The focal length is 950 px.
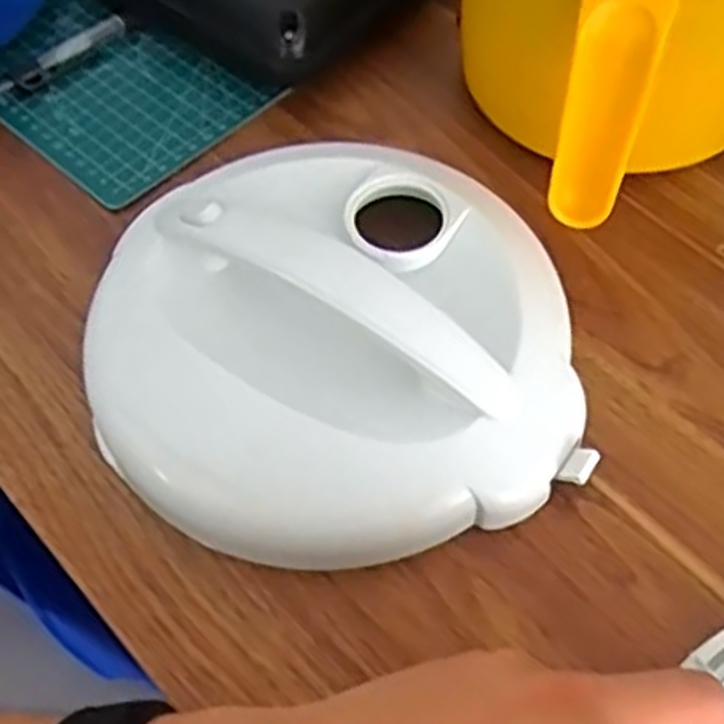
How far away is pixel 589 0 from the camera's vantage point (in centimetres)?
35.6

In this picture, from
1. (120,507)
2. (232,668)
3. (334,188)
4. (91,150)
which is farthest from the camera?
(91,150)

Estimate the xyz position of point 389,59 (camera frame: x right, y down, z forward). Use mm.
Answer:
(15, -164, 514)

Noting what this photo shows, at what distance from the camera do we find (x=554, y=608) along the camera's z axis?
34.8 cm

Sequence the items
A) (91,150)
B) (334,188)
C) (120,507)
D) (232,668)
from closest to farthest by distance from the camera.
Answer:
(232,668) < (120,507) < (334,188) < (91,150)

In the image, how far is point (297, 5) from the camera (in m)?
0.475

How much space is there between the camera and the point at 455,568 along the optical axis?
361mm

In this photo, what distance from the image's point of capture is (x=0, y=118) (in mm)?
505

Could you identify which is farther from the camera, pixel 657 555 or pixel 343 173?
pixel 343 173

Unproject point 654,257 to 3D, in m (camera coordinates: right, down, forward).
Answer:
(0.135, -0.048, 0.439)

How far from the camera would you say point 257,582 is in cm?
36.1

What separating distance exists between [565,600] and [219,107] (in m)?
0.307

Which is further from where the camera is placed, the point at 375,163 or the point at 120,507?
the point at 375,163

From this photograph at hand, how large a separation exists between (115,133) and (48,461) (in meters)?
0.191

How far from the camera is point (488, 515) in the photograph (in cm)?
36.2

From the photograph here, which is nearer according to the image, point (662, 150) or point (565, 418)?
point (565, 418)

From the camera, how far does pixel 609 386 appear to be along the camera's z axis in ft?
1.315

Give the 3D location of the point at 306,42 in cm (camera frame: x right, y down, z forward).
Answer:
(-2.8, -16.3, 48.3)

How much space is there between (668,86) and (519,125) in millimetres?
95

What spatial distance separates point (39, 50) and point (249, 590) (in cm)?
33.7

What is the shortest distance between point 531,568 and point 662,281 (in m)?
0.155

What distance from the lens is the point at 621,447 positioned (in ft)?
1.267

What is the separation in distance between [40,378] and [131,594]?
110 millimetres
